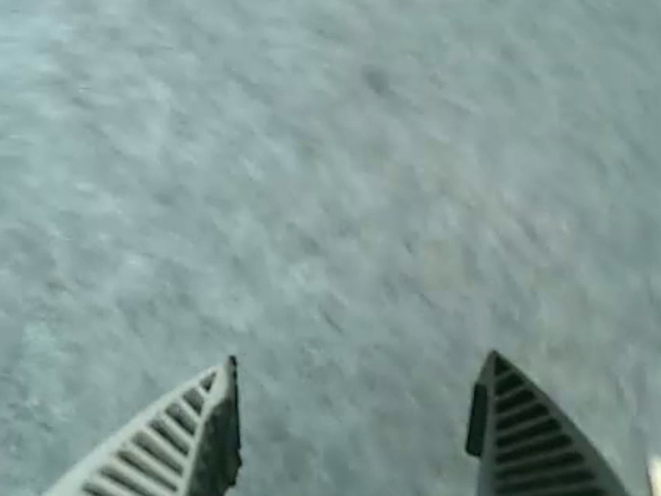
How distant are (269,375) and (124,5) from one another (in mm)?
107

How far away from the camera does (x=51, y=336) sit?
15.6 cm

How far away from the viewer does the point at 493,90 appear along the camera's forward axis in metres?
0.228

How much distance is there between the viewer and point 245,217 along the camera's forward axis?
0.601ft

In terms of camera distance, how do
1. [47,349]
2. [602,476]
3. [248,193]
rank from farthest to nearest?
[248,193]
[47,349]
[602,476]

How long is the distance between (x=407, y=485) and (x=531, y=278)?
0.238 feet

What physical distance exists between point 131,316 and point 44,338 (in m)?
0.019

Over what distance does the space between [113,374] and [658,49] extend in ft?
0.722

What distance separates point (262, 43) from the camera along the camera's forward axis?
0.673 feet

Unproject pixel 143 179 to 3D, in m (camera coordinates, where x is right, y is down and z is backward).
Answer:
(-0.047, -0.017, -0.177)

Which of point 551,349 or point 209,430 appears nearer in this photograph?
point 209,430

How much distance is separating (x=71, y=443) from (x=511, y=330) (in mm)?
118

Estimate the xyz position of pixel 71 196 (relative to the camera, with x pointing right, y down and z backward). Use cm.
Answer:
(-6.2, -1.2, -17.0)

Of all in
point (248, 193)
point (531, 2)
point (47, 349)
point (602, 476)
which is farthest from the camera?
point (531, 2)

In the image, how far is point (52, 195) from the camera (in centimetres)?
16.8

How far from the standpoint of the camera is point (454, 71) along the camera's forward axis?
0.225 m

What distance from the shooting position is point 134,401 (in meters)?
0.157

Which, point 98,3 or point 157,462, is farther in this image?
point 98,3

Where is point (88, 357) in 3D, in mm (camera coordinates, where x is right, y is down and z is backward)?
(-54, 24, -157)

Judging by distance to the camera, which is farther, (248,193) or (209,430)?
(248,193)

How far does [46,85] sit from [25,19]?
0.064 ft

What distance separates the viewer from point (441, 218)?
203mm

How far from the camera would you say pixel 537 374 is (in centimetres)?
19.5
